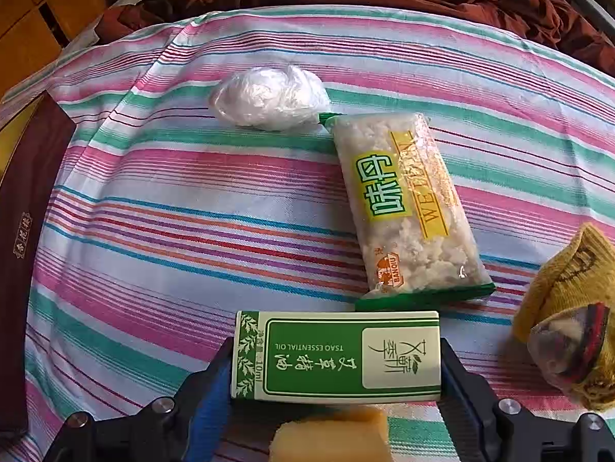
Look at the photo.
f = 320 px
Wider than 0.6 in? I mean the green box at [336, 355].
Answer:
yes
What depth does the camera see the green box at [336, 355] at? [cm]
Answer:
9.8 cm
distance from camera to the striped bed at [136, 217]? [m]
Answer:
0.157 m
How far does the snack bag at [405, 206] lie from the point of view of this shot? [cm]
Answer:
12.9 cm
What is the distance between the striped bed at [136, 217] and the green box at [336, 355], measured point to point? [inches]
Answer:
5.6 in
